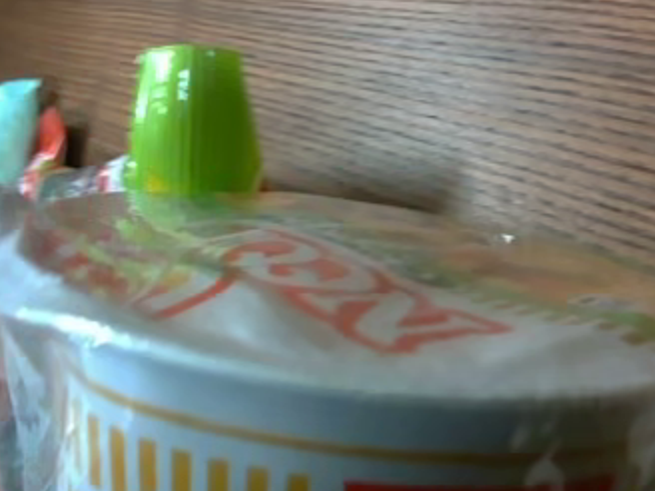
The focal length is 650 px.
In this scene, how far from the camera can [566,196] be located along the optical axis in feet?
0.426

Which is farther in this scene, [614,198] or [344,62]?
[344,62]

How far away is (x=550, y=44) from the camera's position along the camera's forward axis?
0.450ft

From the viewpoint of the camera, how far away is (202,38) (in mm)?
215

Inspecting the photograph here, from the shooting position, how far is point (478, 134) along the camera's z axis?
145mm

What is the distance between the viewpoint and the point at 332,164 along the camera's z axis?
0.171 metres

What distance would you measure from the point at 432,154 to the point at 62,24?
0.202 metres

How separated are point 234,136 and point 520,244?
2.38 inches

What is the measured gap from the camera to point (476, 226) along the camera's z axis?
139 mm

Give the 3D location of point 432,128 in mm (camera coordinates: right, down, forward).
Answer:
(25, -27, 153)

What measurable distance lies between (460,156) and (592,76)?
0.032 m

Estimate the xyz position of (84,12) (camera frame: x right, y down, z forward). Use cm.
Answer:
(-9.9, -9.5, 26.9)

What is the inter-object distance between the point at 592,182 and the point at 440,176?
0.035 metres

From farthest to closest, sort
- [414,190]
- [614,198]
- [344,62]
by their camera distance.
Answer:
[344,62] > [414,190] > [614,198]

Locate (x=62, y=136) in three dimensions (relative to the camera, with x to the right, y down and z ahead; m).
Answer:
(-0.104, -0.043, 0.257)

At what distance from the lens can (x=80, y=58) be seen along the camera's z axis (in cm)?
26.6

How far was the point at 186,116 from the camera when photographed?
0.127 metres

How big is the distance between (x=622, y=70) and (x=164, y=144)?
0.091m

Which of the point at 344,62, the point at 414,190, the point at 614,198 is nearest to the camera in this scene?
the point at 614,198

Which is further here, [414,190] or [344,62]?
[344,62]

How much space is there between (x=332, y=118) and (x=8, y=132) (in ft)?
0.526

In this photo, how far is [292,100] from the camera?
184mm
